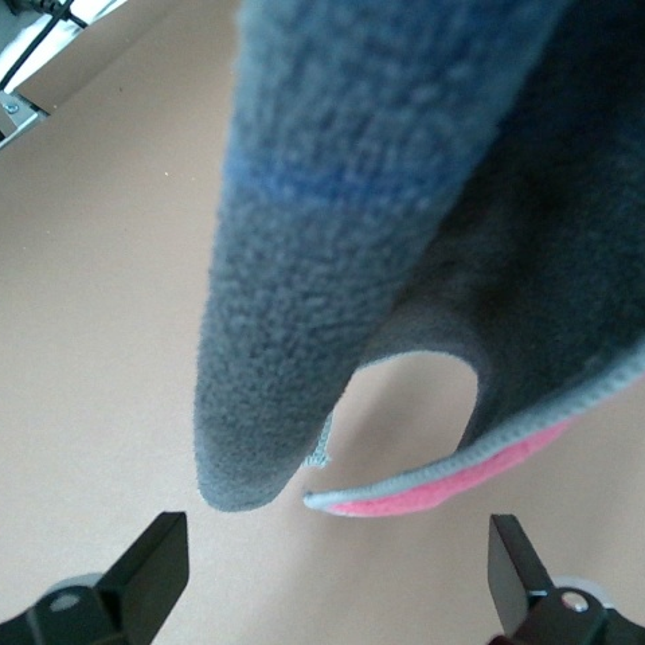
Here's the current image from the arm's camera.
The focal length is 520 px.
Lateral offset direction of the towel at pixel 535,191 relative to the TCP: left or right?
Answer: The towel at pixel 535,191? right.
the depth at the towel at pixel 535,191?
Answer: Estimated at 12 cm.
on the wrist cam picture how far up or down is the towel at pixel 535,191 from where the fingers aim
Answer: That's 10 cm up, gripper frame.
